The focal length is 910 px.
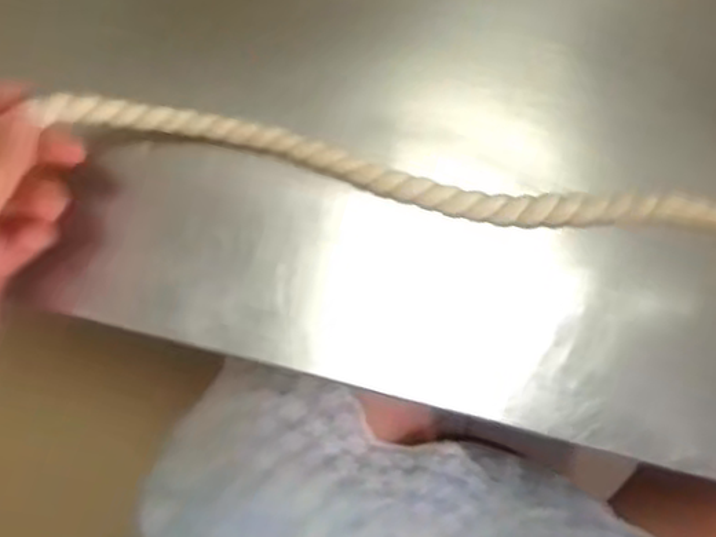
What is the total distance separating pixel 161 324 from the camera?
45.7cm

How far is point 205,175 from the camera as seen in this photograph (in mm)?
455

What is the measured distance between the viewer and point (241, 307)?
44.1 cm

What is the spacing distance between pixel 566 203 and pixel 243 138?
15.5cm

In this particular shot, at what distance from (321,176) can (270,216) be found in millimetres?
31

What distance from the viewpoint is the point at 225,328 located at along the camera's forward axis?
44.1cm

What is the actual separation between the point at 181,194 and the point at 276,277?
0.064 m

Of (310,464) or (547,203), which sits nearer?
(547,203)

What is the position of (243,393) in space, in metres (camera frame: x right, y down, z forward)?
(-0.068, 0.076, 0.569)

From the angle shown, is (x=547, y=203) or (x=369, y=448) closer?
(x=547, y=203)

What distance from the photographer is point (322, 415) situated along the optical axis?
54.9cm

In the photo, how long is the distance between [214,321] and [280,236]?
5.1 centimetres

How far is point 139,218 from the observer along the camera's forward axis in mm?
464

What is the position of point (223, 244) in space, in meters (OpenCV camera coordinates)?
(-0.063, -0.012, 0.447)

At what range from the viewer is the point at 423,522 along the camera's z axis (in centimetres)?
54.5

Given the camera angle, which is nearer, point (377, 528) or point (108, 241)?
point (108, 241)

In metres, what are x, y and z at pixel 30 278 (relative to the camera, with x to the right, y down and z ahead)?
(-0.157, 0.005, 0.468)

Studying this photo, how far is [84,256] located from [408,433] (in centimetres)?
24.0

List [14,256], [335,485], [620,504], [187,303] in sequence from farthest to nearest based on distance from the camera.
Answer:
[620,504] → [335,485] → [187,303] → [14,256]

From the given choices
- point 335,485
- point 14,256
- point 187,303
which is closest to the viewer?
point 14,256

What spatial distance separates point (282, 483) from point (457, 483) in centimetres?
10.8

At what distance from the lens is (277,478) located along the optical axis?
532 mm

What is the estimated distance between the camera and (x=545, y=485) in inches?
22.28
